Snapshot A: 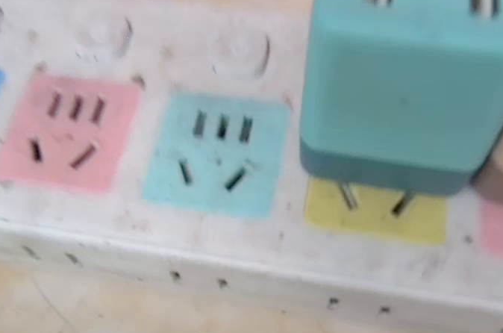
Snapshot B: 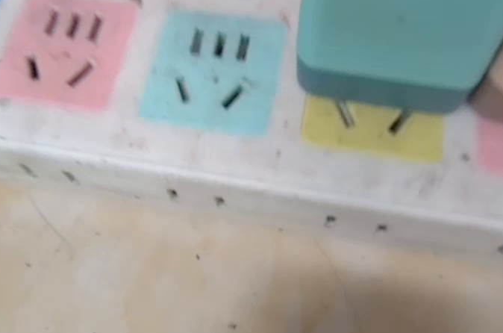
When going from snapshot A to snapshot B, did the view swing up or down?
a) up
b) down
b)
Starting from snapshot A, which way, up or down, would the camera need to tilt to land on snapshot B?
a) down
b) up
a)
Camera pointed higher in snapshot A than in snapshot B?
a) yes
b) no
a)
